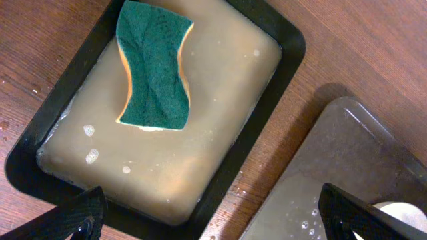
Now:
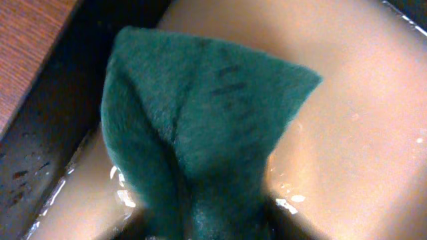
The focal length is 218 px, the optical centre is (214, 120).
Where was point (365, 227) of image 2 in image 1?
[227, 92]
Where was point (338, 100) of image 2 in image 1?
[212, 38]
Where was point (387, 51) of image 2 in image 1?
[230, 20]
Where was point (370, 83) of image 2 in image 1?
[224, 32]
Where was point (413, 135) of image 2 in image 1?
[243, 54]
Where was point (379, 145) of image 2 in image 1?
[230, 57]
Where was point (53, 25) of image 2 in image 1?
out of view
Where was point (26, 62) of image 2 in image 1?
[75, 14]
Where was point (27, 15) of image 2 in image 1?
out of view
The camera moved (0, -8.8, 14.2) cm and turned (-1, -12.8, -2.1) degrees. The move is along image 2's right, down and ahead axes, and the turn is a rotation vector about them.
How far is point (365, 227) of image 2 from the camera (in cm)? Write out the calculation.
Match in image 1: (227, 92)
Lens distortion: small
Corrected for the turn = (227, 92) rotated by (1, 12.8, 2.1) degrees = (279, 88)
Parallax in y = 88 - 227 = -139 px
Pixels from centre = 88 - 120 = -32 px
Depth = (focal length * move down - pixels from centre * move ahead) / parallax = (218 * (-8.8) - (-32) * 14.2) / (-139) = (-1918.4 - (-454.4)) / (-139) = -1464 / (-139) = 10.5 cm
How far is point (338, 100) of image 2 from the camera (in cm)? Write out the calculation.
Match in image 1: (212, 38)
Lens distortion: small
Corrected for the turn = (212, 38) rotated by (1, 12.8, 2.1) degrees = (265, 32)
Parallax in x = 265 - 338 = -73 px
Pixels from centre = 265 - 214 = 51 px
Depth = (focal length * move right - pixels from centre * move ahead) / parallax = (218 * 0 - 51 * 14.2) / (-73) = (0 - 724.2) / (-73) = -724.2 / (-73) = 9.9 cm
